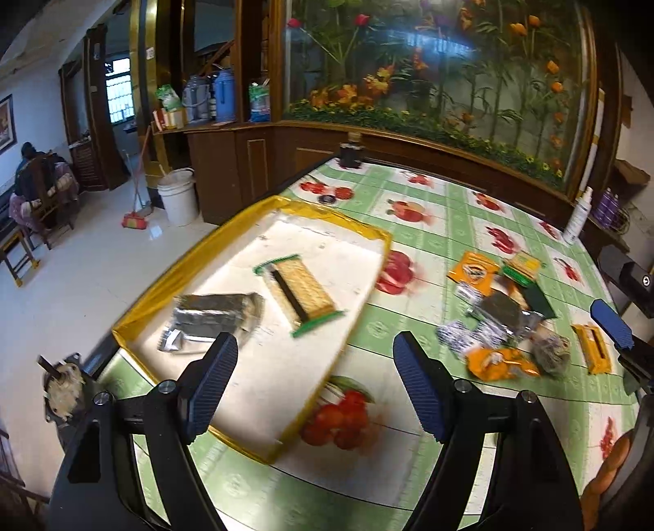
the point at (261, 286) z distance from camera (inches) ... 11.5
depth reading for the point at (200, 236) (inches) ... 66.5
depth at the point at (115, 196) (inches) ... 93.8
the point at (269, 349) to the point at (412, 454) straight line (inches) ... 6.4
